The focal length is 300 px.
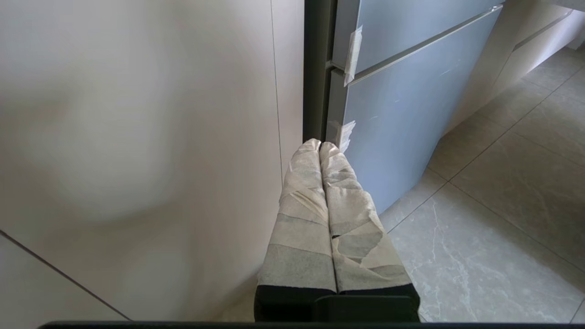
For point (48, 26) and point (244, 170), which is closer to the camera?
point (48, 26)

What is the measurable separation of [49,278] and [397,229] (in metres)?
1.124

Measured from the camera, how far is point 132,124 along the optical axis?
0.419 metres

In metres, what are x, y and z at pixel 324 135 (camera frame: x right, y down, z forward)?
(0.078, -0.074, 0.710)

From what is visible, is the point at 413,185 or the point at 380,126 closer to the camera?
the point at 380,126

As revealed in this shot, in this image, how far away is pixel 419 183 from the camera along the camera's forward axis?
138.6 cm

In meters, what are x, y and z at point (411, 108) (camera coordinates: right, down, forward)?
(0.322, -0.154, 0.798)

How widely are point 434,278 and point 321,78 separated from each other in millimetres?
906

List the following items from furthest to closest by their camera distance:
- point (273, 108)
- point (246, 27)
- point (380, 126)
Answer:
1. point (380, 126)
2. point (273, 108)
3. point (246, 27)

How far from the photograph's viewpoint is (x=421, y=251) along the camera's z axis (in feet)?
3.835

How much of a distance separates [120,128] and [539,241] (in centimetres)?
150.6

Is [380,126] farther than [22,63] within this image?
Yes

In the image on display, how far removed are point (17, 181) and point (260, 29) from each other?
38.3cm

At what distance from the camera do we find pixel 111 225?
0.500 m

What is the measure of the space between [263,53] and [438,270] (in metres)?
1.045

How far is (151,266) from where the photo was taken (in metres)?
0.630

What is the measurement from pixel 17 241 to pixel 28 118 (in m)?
0.193

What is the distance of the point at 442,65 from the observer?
76.2 centimetres

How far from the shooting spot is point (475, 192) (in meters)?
1.352

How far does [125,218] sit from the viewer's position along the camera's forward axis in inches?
20.11

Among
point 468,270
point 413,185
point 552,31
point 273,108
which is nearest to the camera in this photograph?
point 273,108

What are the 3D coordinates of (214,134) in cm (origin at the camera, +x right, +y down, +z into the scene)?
(-13.5, -5.7, 52.7)

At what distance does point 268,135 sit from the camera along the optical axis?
0.626 metres
